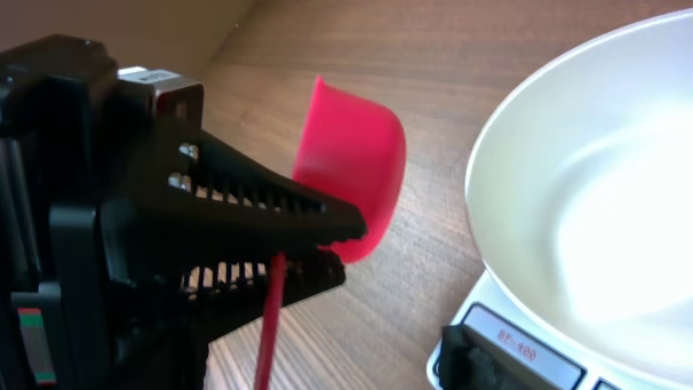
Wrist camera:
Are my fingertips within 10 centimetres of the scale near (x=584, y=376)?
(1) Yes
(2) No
(2)

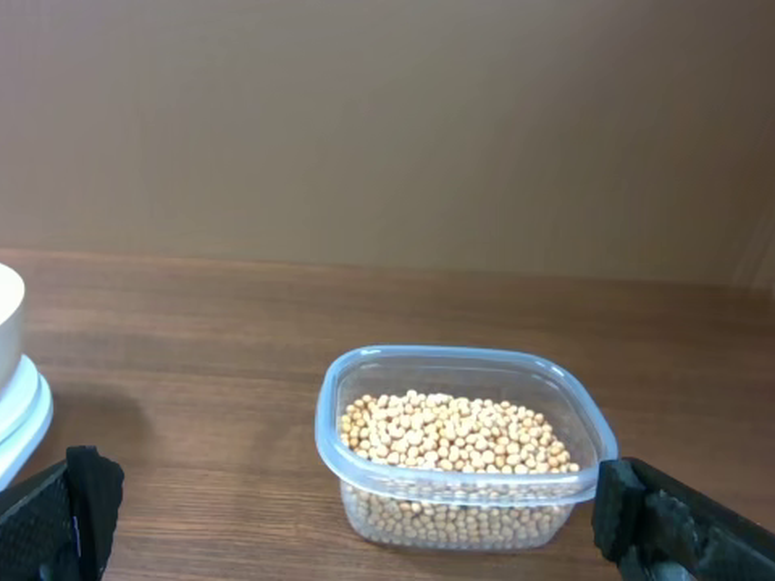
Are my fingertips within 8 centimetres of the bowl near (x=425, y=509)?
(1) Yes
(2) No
(2)

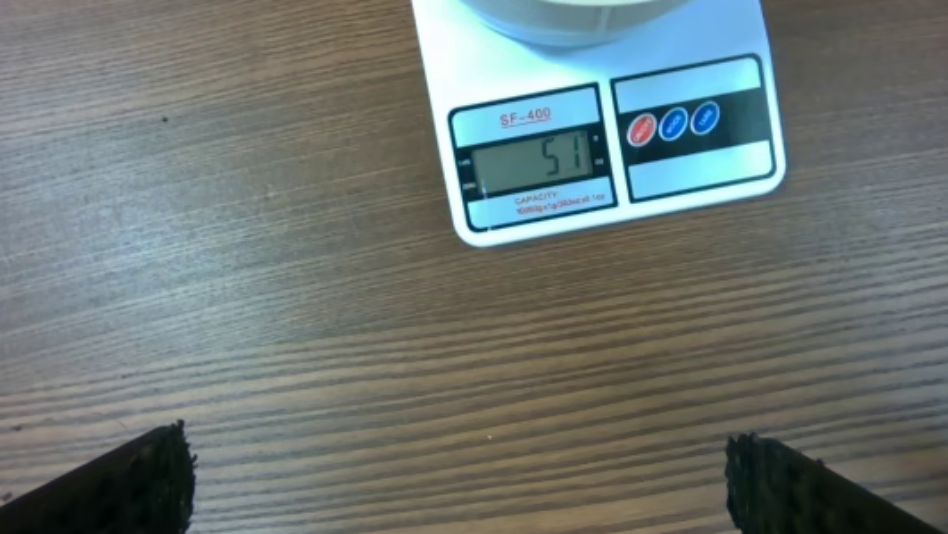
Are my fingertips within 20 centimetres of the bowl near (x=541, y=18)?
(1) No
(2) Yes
(2)

